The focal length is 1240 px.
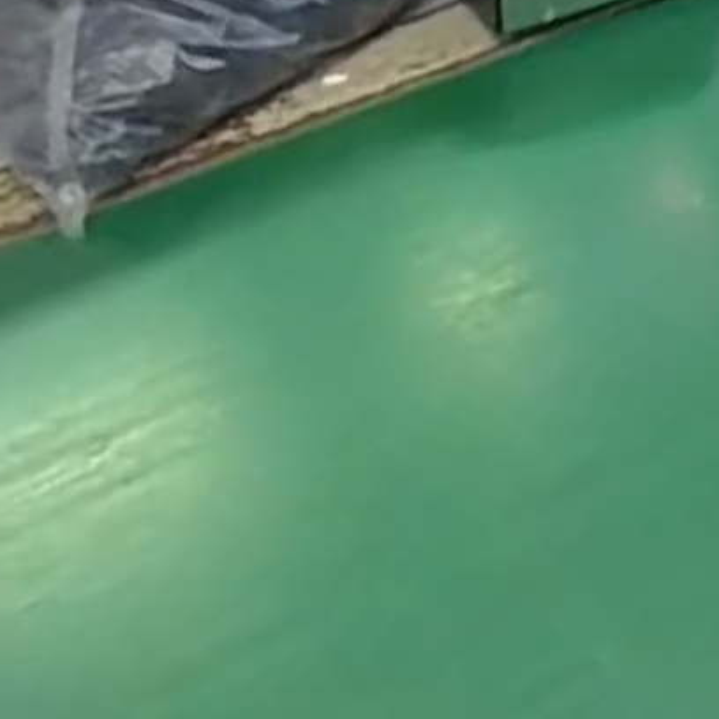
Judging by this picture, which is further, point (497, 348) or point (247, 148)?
point (497, 348)

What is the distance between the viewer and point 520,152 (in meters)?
0.582

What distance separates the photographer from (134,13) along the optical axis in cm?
53.6

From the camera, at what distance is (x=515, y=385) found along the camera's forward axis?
0.644 metres

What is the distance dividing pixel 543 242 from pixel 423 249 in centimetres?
6.3

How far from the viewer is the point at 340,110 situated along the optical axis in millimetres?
557

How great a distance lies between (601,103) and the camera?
1.904 feet

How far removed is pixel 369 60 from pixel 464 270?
4.41 inches

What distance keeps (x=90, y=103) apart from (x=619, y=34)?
249 mm

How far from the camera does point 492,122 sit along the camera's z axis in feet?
1.872

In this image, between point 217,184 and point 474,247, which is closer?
point 217,184

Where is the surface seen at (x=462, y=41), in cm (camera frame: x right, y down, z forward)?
(4.9, -15.1, 57.6)

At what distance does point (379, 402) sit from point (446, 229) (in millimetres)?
96

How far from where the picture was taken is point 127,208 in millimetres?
522

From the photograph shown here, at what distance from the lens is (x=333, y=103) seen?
56.1 centimetres

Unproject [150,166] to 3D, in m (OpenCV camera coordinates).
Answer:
(-0.089, -0.083, 0.527)

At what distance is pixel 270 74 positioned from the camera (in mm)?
548

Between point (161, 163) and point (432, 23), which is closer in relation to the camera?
point (161, 163)

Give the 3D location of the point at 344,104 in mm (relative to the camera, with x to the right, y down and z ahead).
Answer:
(-7, -116, 556)

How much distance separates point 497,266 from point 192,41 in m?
0.186

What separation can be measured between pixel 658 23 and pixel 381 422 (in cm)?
23.8
